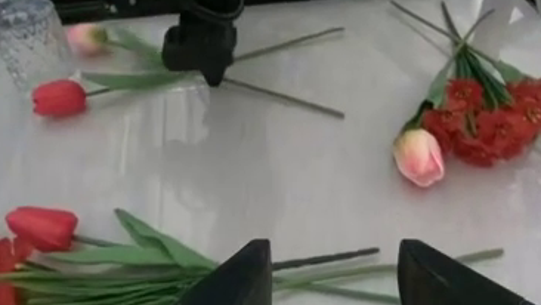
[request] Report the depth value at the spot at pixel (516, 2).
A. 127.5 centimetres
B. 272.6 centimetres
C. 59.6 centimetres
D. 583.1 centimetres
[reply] C.
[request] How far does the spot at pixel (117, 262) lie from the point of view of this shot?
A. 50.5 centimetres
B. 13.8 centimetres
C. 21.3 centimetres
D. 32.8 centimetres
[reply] D.
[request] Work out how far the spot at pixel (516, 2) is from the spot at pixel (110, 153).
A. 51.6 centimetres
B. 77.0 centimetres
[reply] A.
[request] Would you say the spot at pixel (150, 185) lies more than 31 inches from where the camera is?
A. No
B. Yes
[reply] A.
